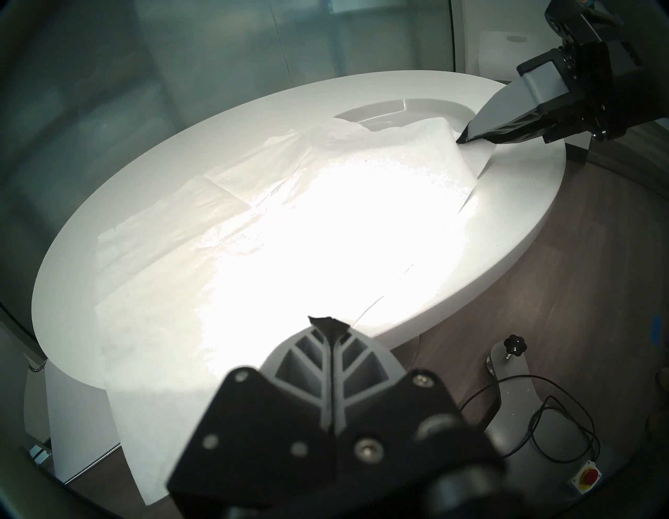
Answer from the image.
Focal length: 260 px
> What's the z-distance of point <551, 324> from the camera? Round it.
77 cm
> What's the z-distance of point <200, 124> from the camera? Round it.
69 cm
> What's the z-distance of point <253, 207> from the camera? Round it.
24 cm
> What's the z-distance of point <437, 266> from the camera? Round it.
15 cm
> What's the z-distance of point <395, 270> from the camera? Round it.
15 cm
